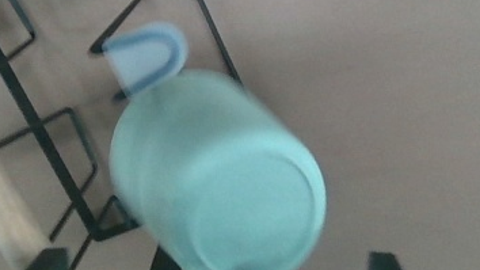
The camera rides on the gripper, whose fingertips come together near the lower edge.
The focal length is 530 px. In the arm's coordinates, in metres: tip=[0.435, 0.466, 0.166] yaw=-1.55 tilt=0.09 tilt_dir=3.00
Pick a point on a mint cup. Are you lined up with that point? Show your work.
Mint cup: pixel (217, 183)
Where the gripper would land: (226, 244)
Gap right in the picture: about -0.003 m
Gap up in the picture: about 0.020 m
Picture right, in the arm's axes = (cos(yaw), sin(yaw)) = (cos(-1.55), sin(-1.55)) = (0.021, -1.000)
Picture up, in the arm's axes = (-sin(yaw), cos(yaw)) = (1.000, 0.021)
Move = gap right * picture right + gap up * picture up = -0.003 * (0.021, -1.000) + 0.020 * (1.000, 0.021) = (0.020, 0.003) m
Goal = tip + move = (0.435, 0.466) + (0.020, 0.003) = (0.455, 0.469) m
Distance to move = sqrt(0.020^2 + 0.003^2) = 0.02022 m
Lined up (within 0.02 m)? 0.02022 >= 0.02, so no
